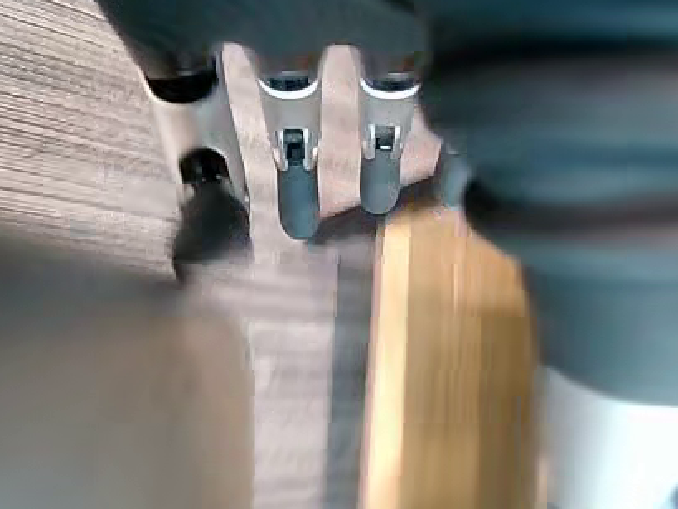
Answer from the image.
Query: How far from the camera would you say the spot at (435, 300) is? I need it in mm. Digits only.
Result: 429
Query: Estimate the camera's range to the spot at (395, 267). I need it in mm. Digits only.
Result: 435
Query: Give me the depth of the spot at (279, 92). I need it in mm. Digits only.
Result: 107
